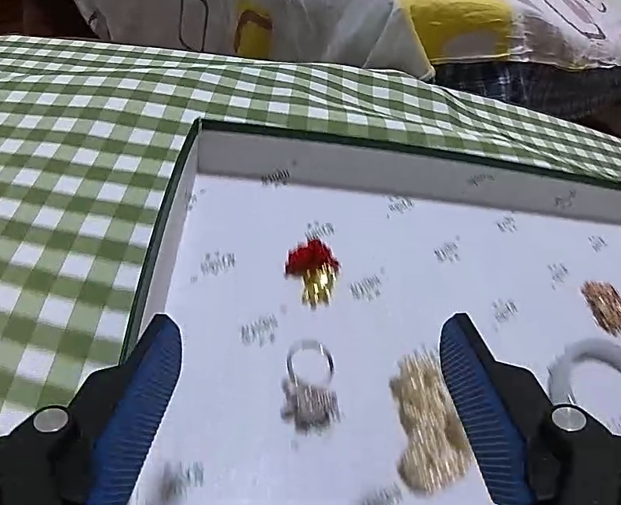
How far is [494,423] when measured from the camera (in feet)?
0.270

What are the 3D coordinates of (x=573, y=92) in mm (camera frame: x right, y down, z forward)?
(536, -313, 838)

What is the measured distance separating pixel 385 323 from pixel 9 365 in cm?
16.9

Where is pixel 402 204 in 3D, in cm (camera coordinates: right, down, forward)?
(5.5, -2.9, 28.8)

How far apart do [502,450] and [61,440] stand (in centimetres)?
7.7

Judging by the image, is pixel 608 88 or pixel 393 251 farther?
pixel 608 88

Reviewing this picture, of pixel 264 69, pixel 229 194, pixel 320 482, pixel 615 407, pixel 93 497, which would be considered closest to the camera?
pixel 93 497

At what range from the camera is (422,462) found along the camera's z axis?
0.554 ft

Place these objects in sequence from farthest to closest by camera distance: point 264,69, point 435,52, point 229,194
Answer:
1. point 435,52
2. point 264,69
3. point 229,194

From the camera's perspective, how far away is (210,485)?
0.515 ft

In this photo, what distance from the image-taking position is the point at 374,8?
1.477 ft

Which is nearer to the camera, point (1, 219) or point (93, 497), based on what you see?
point (93, 497)

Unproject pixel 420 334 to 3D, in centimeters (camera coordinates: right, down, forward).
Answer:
(5.1, 3.9, 22.2)

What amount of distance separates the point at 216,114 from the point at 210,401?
211 millimetres

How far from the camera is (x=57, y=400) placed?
0.548ft

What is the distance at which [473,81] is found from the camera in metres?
0.573

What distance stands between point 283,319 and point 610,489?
16.9 centimetres

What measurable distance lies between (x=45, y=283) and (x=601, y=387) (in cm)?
28.0

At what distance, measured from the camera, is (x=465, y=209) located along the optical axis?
29.6 centimetres

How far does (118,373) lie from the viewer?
0.090 meters

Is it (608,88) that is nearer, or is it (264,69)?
(264,69)

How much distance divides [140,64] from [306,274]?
12.26 inches

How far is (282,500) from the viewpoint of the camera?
0.158 meters
